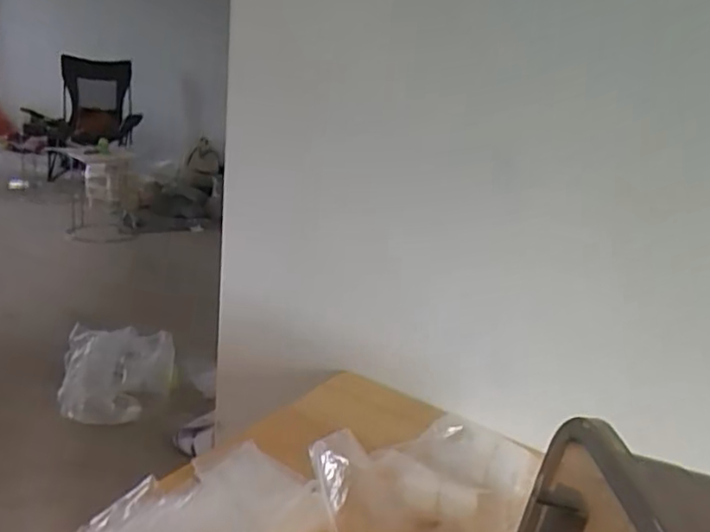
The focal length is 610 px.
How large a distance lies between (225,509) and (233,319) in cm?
56.1

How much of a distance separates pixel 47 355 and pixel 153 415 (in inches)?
17.92

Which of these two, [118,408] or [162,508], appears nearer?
[162,508]

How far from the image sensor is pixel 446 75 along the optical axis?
609 mm

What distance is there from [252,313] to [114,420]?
2.458 feet

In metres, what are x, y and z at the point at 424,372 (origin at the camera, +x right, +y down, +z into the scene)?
(0.108, 0.166, 0.952)

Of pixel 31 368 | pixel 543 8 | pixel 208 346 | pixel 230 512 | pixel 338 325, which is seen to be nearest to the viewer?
pixel 543 8

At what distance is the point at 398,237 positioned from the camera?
2.908 feet

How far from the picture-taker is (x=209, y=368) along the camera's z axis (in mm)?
1965

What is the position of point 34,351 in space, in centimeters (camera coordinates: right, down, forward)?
(-97.7, 26.0, 186.9)

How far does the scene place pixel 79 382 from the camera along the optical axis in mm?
1558

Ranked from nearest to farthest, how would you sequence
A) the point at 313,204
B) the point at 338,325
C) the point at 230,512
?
the point at 230,512, the point at 313,204, the point at 338,325

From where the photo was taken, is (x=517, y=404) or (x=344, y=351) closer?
(x=517, y=404)

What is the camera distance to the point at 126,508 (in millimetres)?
553

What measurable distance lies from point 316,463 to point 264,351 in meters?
0.50

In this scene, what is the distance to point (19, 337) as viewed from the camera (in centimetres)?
200.8

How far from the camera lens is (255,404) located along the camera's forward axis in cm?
115.4

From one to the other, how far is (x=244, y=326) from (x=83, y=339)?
0.74 metres

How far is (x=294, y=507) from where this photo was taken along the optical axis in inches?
23.00

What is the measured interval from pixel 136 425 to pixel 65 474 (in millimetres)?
204

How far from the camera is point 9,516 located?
131.5 centimetres

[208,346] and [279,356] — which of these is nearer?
[279,356]

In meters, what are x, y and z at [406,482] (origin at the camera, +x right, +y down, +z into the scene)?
(0.051, 0.213, 0.604)
